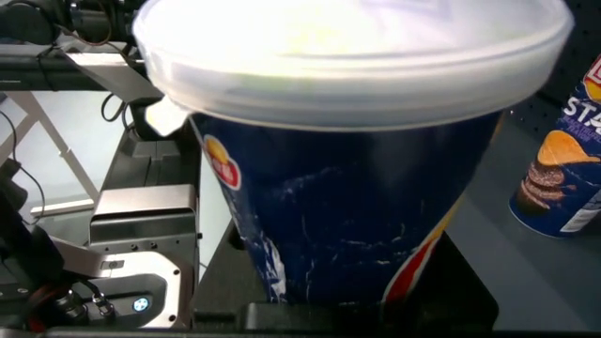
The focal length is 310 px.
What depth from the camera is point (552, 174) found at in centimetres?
26.1

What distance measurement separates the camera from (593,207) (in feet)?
0.839

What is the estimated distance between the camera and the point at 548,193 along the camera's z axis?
0.270 m

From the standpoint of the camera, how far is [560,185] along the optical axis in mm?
259

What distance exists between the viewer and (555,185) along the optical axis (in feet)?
0.861

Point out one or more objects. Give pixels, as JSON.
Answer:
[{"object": "can", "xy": [347, 188]}]

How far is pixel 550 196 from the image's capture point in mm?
270
